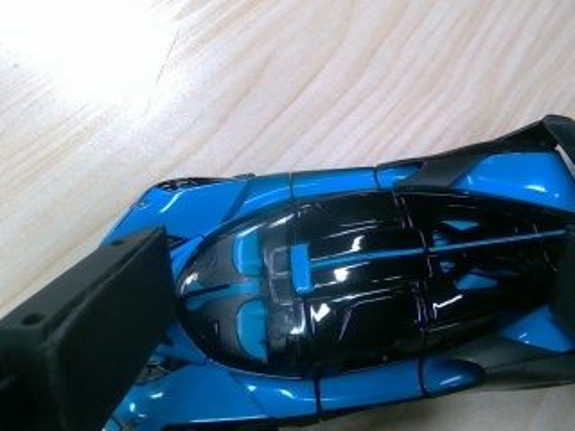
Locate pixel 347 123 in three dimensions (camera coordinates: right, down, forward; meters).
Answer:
(0.023, -0.035, 0.146)

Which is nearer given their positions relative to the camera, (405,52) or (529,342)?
(529,342)

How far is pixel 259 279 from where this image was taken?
0.097 m

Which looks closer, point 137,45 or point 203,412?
point 203,412

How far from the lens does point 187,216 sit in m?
0.107

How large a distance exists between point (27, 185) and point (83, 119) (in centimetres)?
3.1

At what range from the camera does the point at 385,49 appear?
16.1 centimetres

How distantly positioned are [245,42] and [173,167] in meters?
0.065

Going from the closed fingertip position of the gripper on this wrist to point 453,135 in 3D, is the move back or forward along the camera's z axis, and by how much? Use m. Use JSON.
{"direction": "forward", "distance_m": 0.030}

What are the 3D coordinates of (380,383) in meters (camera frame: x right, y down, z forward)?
(0.021, 0.038, 0.086)

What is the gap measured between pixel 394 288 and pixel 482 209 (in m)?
0.033

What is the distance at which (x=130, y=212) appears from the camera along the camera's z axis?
10.9cm

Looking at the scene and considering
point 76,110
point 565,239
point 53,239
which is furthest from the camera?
point 76,110

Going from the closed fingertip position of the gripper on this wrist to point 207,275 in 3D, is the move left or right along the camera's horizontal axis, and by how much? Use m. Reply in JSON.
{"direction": "left", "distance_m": 0.040}

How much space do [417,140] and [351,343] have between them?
0.086m

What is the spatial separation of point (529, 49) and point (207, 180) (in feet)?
0.486

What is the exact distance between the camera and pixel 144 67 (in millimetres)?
162

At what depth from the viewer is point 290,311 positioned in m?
0.088

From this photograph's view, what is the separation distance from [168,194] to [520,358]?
0.095m

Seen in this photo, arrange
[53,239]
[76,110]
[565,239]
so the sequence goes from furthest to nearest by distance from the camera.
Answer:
[76,110]
[53,239]
[565,239]

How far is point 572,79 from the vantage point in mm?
150

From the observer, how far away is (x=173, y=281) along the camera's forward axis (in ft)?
0.305

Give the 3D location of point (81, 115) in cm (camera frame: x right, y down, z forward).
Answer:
(-7.7, -3.8, 15.3)

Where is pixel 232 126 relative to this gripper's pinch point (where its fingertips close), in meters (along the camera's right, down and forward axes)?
(-0.041, -0.040, 0.037)

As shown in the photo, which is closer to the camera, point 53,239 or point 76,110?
point 53,239

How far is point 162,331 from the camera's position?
0.273 ft

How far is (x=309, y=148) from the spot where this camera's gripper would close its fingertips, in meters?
0.046
